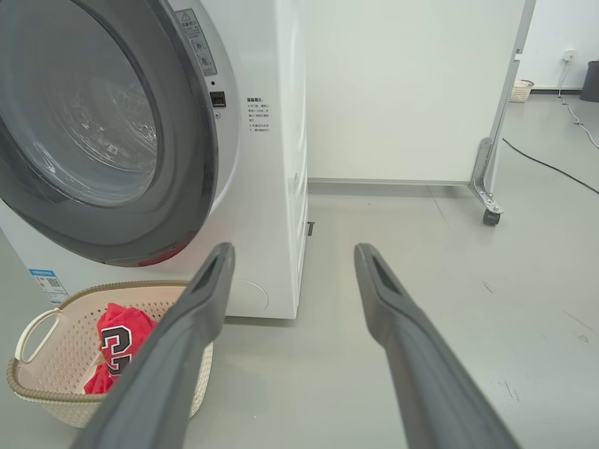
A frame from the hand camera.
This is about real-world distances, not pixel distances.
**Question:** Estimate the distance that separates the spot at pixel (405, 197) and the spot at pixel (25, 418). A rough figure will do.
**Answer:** 120 cm.

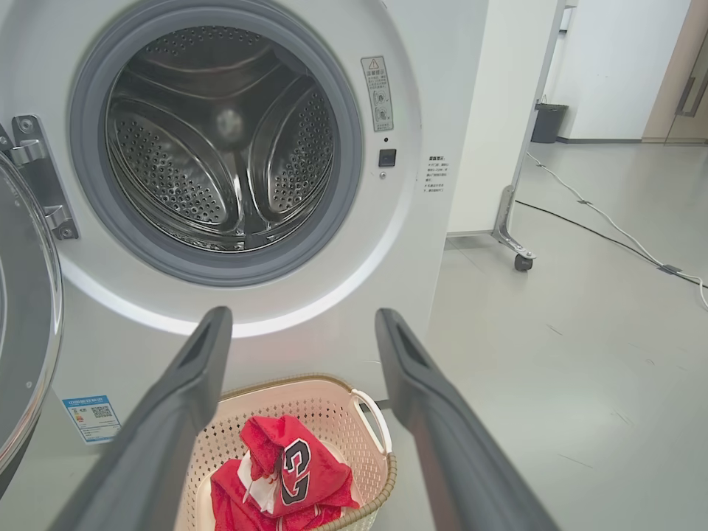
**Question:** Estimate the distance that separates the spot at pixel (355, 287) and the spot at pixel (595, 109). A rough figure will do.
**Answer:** 357 cm.

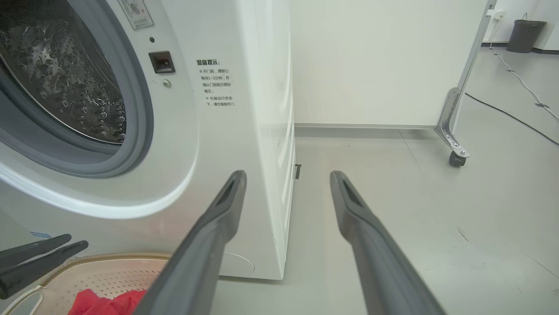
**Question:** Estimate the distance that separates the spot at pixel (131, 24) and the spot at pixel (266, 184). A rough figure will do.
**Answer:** 21 cm.

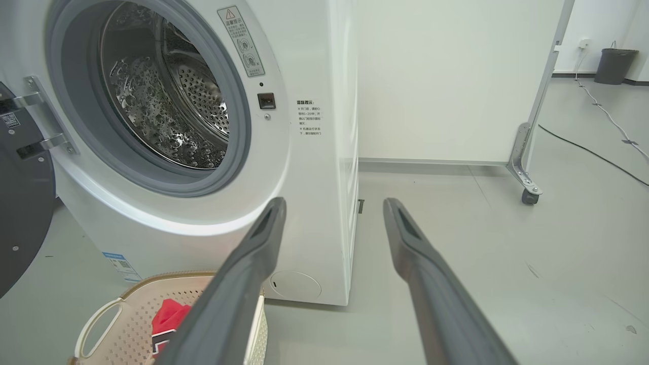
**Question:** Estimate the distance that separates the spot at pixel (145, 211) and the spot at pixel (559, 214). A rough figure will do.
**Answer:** 114 cm.

